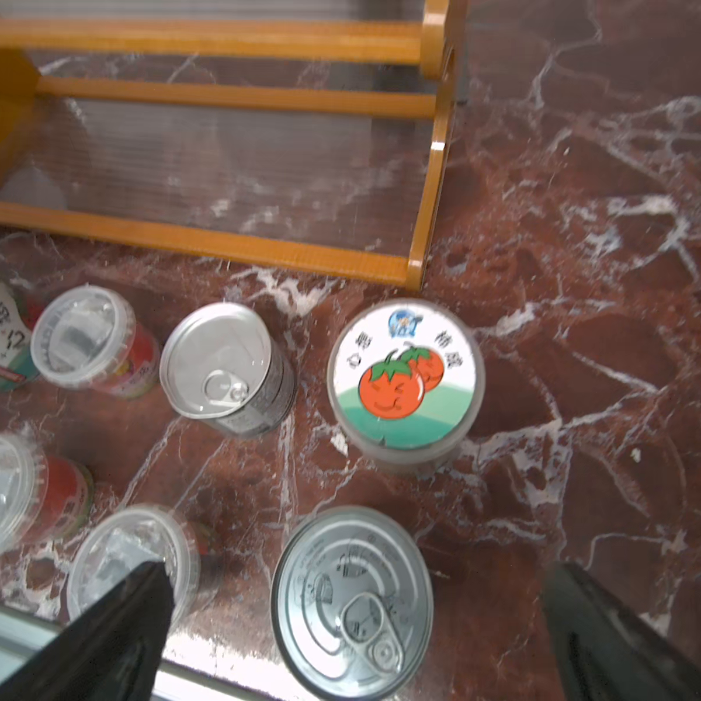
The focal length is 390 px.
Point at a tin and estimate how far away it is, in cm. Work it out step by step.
Location: (350, 590)
Opposite edges: (271, 603), (433, 603)
Apparent size = 433 - 271 = 162 px
Real size ≈ 7.5 cm
Depth = focal length * real size / apparent size = 390 * 7.5 / 162 = 18.1 cm
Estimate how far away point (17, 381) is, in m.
0.334
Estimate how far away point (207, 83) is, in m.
0.455
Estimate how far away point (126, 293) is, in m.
0.363
